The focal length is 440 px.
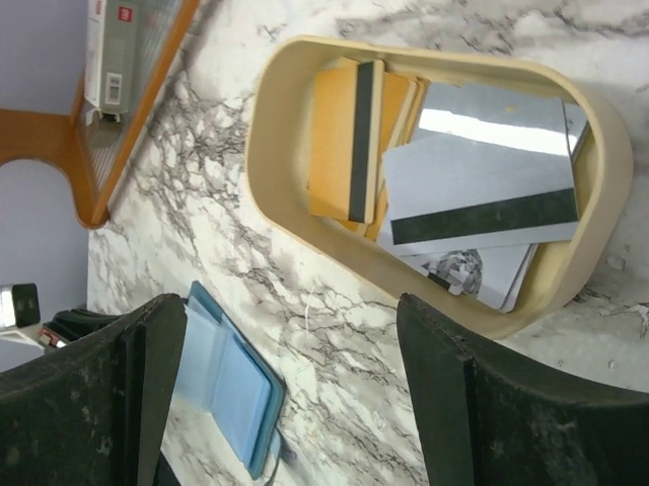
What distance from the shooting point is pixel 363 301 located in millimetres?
265

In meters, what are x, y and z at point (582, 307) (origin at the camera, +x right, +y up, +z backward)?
(0.102, -0.026, -0.178)

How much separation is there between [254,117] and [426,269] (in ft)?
0.44

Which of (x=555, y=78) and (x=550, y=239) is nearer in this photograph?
(x=555, y=78)

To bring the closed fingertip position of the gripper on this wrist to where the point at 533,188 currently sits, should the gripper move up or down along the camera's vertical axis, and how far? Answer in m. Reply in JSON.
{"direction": "up", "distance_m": 0.041}

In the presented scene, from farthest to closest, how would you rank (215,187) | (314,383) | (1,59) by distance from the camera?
(1,59)
(215,187)
(314,383)

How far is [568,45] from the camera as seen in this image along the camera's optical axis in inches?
6.89

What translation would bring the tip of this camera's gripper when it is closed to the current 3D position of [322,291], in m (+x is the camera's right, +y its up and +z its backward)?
(0.011, -0.012, -0.142)

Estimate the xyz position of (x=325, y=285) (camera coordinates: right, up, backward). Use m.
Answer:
(0.000, -0.028, -0.289)

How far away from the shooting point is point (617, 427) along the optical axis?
47 mm

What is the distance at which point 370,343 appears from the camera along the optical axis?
26.3 centimetres

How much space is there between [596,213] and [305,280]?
0.20m

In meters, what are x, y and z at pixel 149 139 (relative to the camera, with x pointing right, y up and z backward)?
(-0.196, 0.117, -0.484)

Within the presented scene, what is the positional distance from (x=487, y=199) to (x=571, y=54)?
6.4 centimetres

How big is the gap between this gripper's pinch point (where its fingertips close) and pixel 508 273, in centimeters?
9.5

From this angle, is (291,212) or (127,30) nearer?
(291,212)

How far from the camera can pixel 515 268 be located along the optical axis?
182 millimetres

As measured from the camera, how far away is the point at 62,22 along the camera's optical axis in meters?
0.60

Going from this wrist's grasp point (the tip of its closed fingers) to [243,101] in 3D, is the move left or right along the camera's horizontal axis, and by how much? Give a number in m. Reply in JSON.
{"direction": "left", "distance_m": 0.051}

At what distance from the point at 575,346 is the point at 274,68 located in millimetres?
202

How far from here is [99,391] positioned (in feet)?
0.28

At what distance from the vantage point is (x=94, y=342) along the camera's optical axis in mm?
96

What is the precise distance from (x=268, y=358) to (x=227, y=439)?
0.326ft

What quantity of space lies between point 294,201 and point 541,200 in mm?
146

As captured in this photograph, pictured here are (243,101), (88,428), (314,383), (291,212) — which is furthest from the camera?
(243,101)

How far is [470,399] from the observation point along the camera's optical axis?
0.272ft

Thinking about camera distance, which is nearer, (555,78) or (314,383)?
(555,78)
